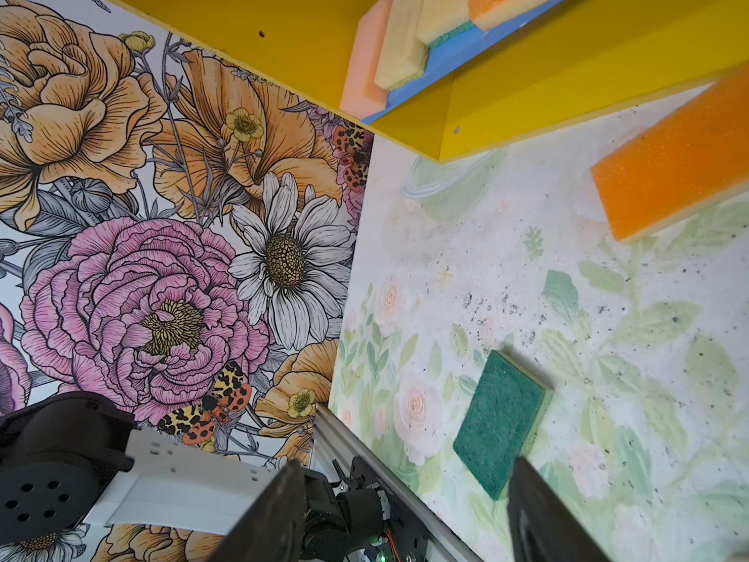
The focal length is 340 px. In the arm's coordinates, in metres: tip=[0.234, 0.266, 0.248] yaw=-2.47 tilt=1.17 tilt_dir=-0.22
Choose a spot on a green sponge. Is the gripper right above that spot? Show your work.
Green sponge: at (497, 432)
Spot straight below the gripper: (704, 438)
Gap right in the picture ≈ -0.158 m
Gap up in the picture ≈ -0.003 m
Picture right, in the arm's axes = (cos(yaw), sin(yaw)) = (cos(-2.47), sin(-2.47)) = (-0.783, -0.622)
Picture up, in the arm's axes = (-sin(yaw), cos(yaw)) = (0.622, -0.783)
Move = gap right * picture right + gap up * picture up = -0.158 * (-0.783, -0.622) + (-0.003) * (0.622, -0.783) = (0.122, 0.101) m
New position = tip + move = (0.234, 0.266) + (0.122, 0.101) = (0.356, 0.367) m
Distance to move = sqrt(0.122^2 + 0.101^2) = 0.158 m
Lined up (within 0.02 m)? 0.158 >= 0.02, so no
